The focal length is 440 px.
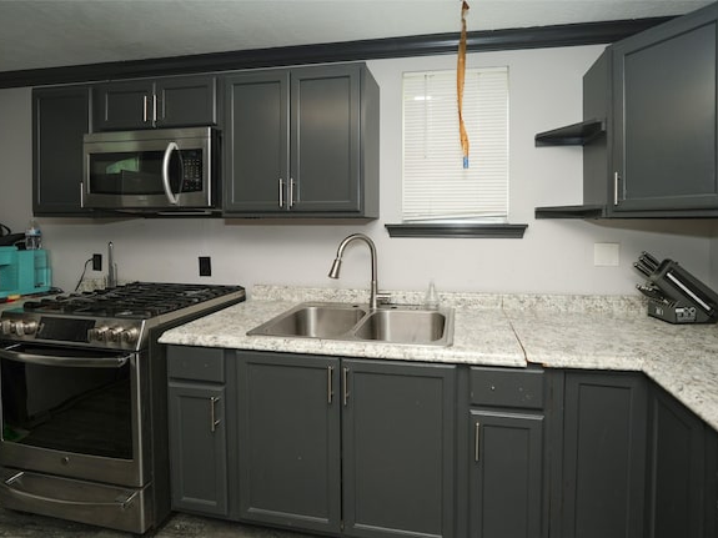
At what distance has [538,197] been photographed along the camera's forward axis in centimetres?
224

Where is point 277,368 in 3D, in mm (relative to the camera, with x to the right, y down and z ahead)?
(-314, 385, 1695)

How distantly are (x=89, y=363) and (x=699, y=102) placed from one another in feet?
7.91

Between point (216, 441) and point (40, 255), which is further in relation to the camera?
point (40, 255)

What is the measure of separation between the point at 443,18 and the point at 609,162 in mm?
977

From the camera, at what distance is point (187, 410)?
1.79 meters

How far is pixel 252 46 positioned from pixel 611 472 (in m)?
2.50

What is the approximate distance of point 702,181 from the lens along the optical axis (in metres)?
1.55

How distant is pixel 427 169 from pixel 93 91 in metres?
1.78

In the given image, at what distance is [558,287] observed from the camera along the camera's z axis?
2253 mm

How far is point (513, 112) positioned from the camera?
2.24 metres

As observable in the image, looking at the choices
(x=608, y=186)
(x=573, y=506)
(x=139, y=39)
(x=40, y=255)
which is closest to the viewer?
(x=573, y=506)

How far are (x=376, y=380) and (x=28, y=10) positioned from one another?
7.43 ft

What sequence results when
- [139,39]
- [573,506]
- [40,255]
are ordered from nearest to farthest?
[573,506] < [139,39] < [40,255]

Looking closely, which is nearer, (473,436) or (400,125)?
(473,436)

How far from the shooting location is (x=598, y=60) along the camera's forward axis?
1.96 meters

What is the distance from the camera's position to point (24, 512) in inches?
77.1

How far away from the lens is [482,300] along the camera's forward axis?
2.27 meters

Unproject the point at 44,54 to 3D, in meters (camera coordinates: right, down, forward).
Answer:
(-1.78, -1.22, 2.45)

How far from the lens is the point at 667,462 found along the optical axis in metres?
1.36

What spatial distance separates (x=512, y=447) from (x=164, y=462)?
139 centimetres

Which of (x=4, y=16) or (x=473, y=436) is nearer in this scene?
(x=473, y=436)

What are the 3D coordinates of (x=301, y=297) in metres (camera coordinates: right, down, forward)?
(-0.32, 0.16, 2.44)
